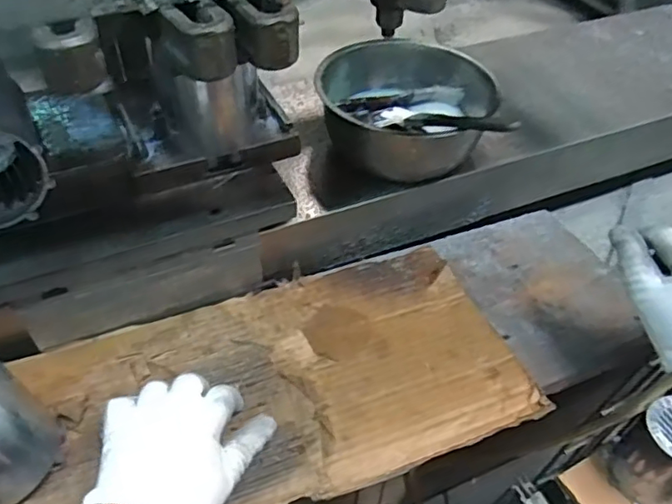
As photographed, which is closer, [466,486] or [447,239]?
[447,239]

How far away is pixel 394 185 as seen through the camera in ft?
1.987

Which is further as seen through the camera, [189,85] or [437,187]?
[437,187]

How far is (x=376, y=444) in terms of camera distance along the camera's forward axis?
45.4 cm

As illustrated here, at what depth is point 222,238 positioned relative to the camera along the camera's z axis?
513 mm

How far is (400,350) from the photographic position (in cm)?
51.7

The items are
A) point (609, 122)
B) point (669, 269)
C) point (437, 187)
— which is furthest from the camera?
point (609, 122)

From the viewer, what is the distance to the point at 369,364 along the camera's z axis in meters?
0.506

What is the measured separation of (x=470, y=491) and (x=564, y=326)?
80.0cm

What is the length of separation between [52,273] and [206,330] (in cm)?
13.9

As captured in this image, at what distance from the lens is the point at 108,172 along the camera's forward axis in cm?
49.5

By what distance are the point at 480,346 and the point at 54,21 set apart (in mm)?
411

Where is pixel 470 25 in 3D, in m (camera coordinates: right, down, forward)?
(0.261, -0.438, 1.149)

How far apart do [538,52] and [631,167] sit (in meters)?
0.197

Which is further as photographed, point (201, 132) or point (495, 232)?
point (495, 232)

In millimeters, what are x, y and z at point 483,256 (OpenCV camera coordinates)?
(155, 5, 614)

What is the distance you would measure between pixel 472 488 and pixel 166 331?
0.923 metres

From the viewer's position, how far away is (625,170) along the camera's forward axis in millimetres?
773

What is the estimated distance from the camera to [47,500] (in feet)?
1.361

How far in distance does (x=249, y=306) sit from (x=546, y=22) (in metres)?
0.902

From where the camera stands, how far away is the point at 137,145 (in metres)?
0.514

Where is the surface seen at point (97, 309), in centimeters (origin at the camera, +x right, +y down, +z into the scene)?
(-20.3, 5.0, 49.1)

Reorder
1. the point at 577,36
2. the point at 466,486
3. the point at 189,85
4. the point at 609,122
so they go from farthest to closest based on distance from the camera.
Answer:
the point at 466,486 → the point at 577,36 → the point at 609,122 → the point at 189,85
